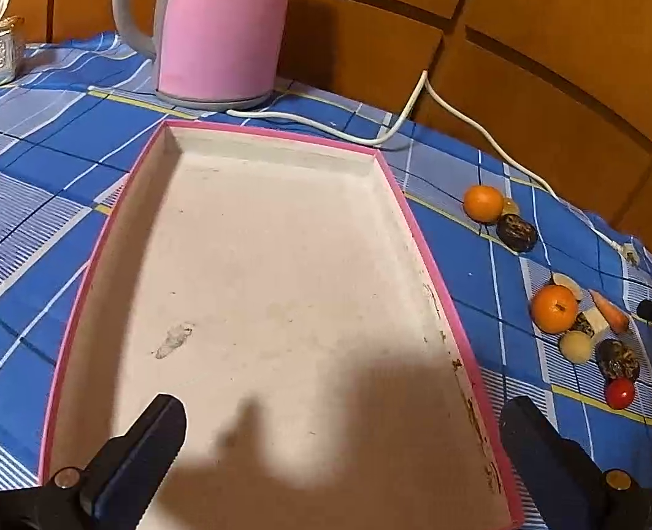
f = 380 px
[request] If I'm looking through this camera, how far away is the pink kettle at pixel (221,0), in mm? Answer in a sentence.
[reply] From the viewpoint of this photo, the pink kettle at pixel (221,0) is 290 mm away.
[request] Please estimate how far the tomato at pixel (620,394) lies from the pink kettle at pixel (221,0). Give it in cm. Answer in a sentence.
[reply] The vector from the tomato at pixel (620,394) to the pink kettle at pixel (221,0) has a length of 49.2 cm.
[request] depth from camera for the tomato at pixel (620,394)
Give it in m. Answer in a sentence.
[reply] The z-distance from the camera to the tomato at pixel (620,394) is 0.216 m.
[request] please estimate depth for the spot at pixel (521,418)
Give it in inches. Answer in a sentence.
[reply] The spot at pixel (521,418) is at a depth of 3.5 in.
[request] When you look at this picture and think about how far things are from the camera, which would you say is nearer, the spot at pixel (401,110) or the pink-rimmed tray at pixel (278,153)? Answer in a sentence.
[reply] The spot at pixel (401,110) and the pink-rimmed tray at pixel (278,153) differ in depth, and the closer of them is the pink-rimmed tray at pixel (278,153).
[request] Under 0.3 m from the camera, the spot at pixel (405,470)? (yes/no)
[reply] Yes.
